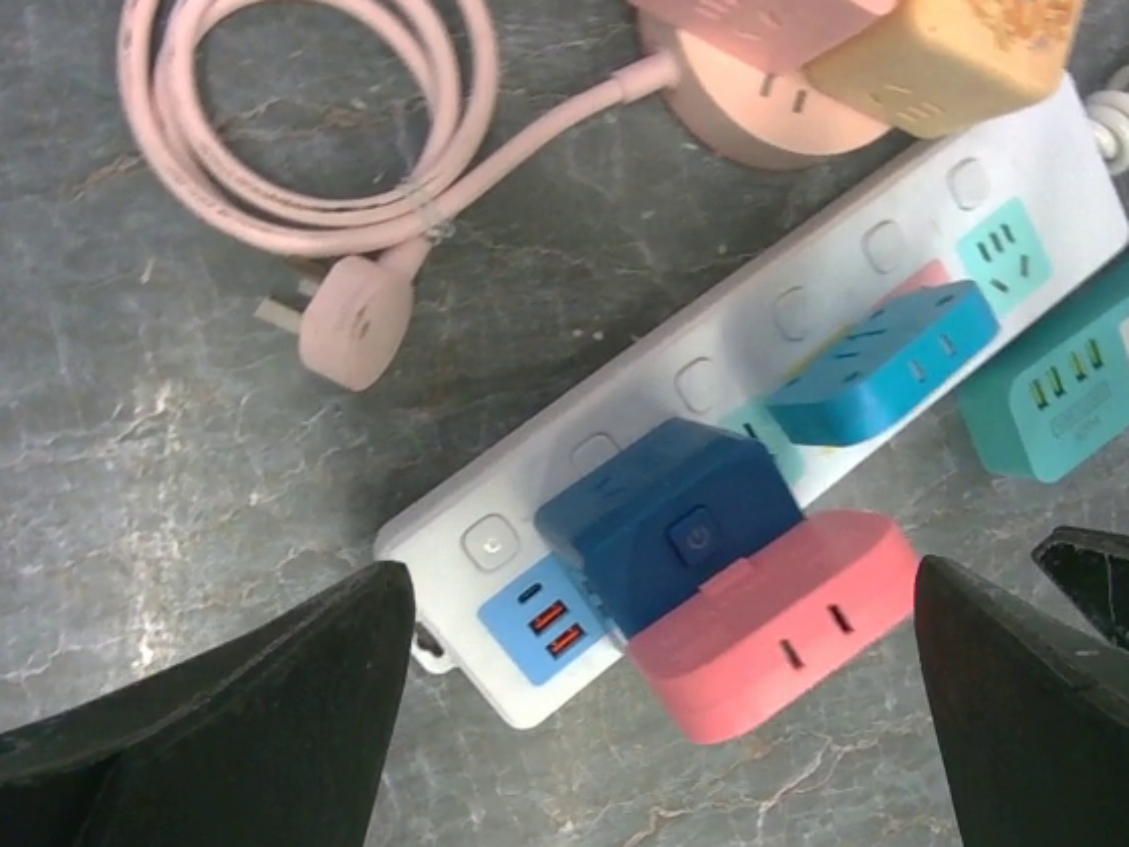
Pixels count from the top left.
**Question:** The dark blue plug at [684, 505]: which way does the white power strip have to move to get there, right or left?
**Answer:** Left

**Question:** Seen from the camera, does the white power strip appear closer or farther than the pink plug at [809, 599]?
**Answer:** Farther

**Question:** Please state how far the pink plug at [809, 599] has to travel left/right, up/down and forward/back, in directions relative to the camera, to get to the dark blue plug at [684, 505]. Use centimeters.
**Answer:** Left 2.5cm, up 1.7cm, forward 4.8cm

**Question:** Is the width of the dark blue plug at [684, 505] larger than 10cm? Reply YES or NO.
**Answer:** NO

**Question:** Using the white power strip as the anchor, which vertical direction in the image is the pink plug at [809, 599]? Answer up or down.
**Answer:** Down

